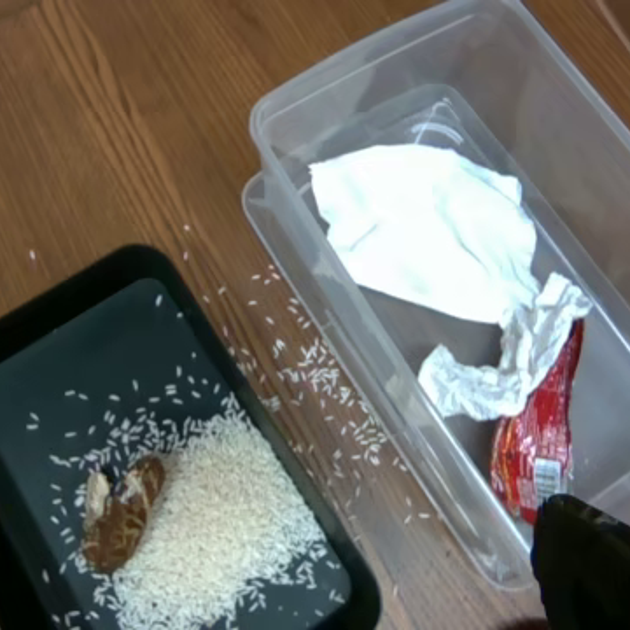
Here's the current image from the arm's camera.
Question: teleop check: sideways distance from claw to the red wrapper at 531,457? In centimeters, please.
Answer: 16.7 right

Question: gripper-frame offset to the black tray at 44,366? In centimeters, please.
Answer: 14.8 left, 12.4 down and 25.5 forward

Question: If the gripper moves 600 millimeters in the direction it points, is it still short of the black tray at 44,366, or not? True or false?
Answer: False

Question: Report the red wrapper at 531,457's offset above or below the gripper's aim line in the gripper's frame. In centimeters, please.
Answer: 16.5 down

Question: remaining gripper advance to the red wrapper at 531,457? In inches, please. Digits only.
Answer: 8.3

